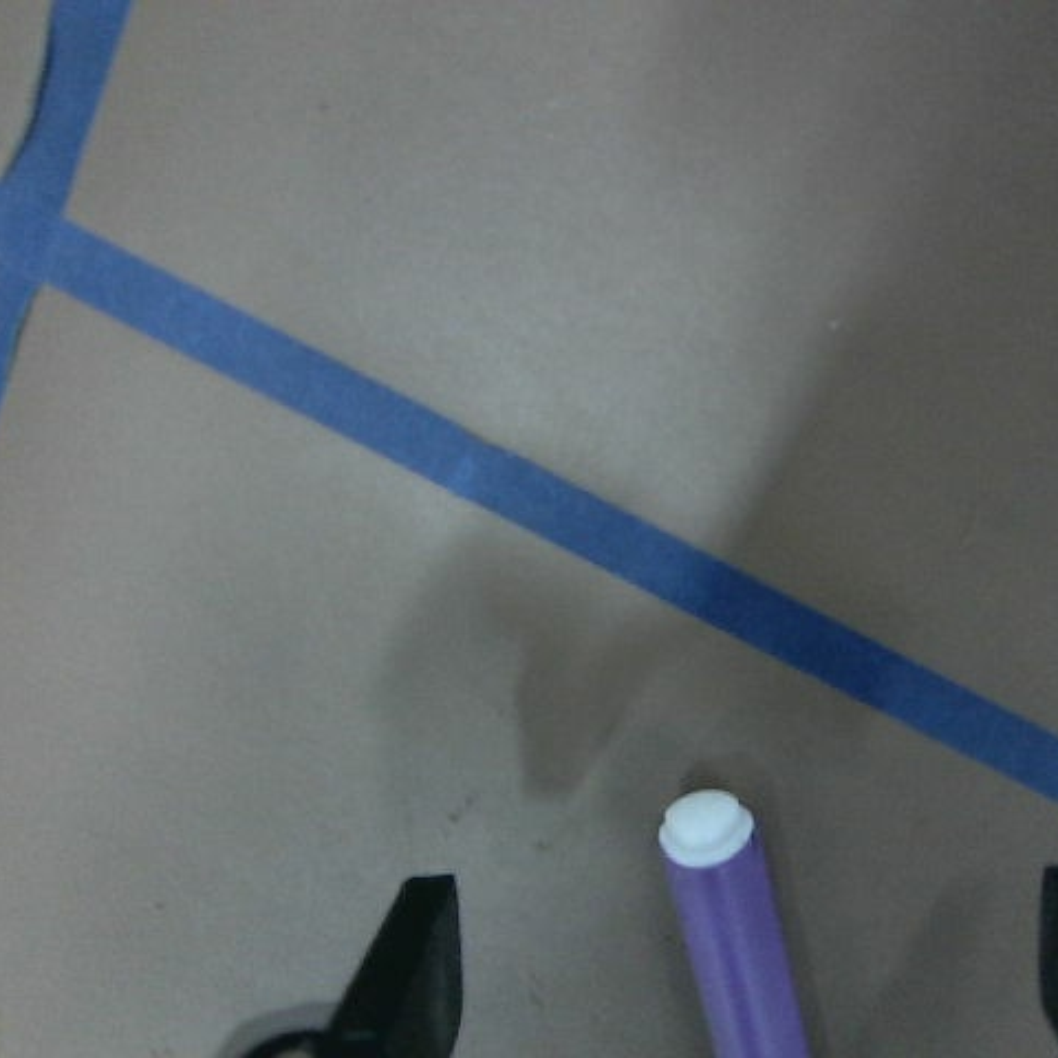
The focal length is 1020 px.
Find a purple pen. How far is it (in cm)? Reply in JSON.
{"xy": [715, 860], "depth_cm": 15.8}
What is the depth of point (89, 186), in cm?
14.6
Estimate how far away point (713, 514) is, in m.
0.155
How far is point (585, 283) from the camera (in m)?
0.147
